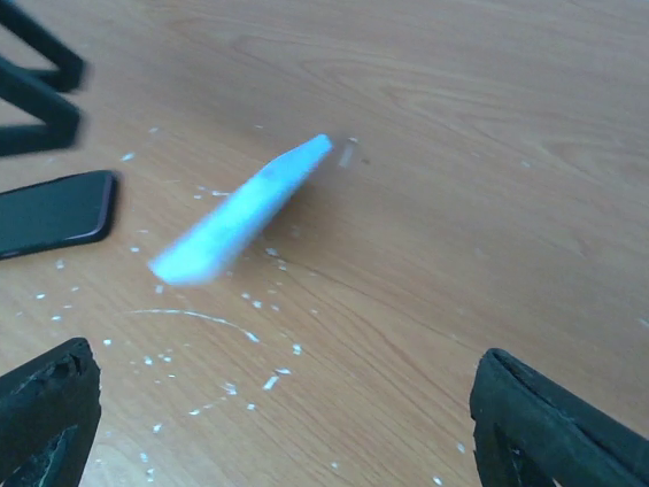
**fingers to the phone how far
(in metres)**
0.377 m

